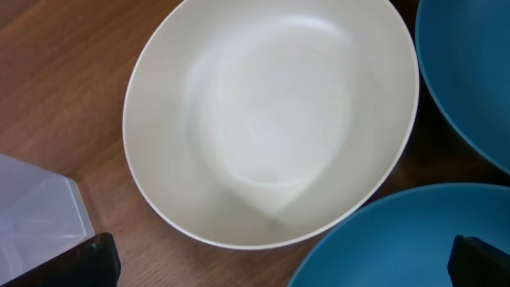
### For someone looking through this camera's viewfinder, is the blue plate @ 373,273 on their left or right?
right

### If the two vertical halves of the frame changed places, would the part of the blue plate @ 373,273 be found to the left of the centre line?
yes

